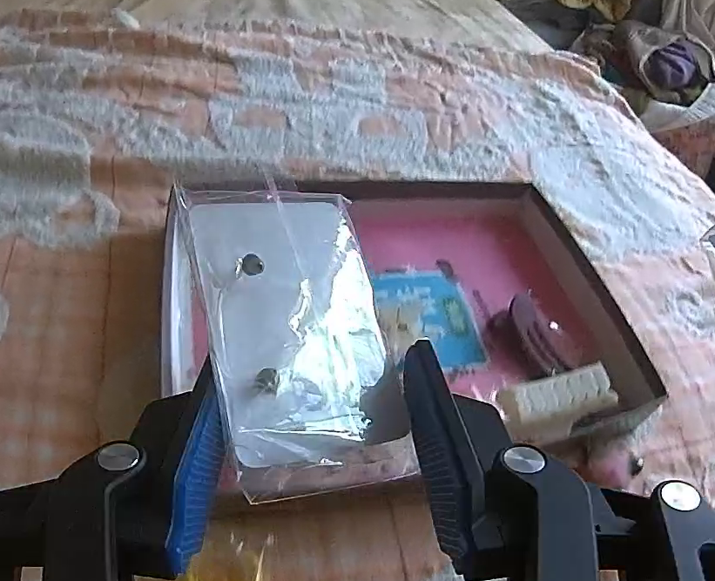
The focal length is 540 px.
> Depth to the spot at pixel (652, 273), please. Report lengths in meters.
roughly 0.456 meters
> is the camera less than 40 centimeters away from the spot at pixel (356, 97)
no
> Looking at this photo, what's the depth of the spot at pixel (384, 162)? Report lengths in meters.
roughly 0.494 meters
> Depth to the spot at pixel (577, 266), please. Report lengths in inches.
roughly 15.7 inches
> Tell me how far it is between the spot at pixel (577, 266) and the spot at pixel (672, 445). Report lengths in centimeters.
roughly 16.0 centimeters
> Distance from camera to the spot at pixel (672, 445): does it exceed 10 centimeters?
yes
